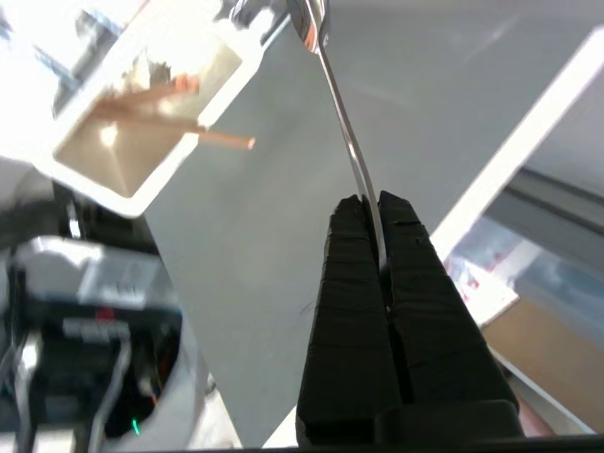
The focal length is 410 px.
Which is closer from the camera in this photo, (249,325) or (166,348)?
(249,325)

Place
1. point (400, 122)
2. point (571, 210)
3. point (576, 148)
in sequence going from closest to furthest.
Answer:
point (400, 122), point (576, 148), point (571, 210)

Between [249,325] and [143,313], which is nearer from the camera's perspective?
[249,325]

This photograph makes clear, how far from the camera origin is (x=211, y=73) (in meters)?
0.32

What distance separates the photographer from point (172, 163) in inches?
12.94

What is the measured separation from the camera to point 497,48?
23.1 centimetres

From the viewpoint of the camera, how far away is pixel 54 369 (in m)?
0.76

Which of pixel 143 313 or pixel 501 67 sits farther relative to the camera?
pixel 143 313

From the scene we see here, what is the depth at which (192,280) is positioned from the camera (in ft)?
1.10

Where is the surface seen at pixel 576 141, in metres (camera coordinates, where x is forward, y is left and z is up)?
(0.388, -0.277, 0.086)

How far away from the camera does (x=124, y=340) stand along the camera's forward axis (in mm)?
804

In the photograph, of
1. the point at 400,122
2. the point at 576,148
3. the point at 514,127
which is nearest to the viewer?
the point at 514,127

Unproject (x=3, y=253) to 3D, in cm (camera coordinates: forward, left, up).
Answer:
(61.0, 41.7, -3.8)

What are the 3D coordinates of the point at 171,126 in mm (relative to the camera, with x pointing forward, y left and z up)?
(322, 99, 76)

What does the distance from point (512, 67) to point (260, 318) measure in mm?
213

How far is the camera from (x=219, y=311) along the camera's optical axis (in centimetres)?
29.6

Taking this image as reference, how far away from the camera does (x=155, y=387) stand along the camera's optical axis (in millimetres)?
872

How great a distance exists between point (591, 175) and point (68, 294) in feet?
2.44

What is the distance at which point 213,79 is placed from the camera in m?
0.32

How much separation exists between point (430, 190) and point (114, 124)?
0.24 m

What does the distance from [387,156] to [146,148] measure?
0.19 m

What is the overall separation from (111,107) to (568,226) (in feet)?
1.77

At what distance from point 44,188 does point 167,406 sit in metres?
0.49
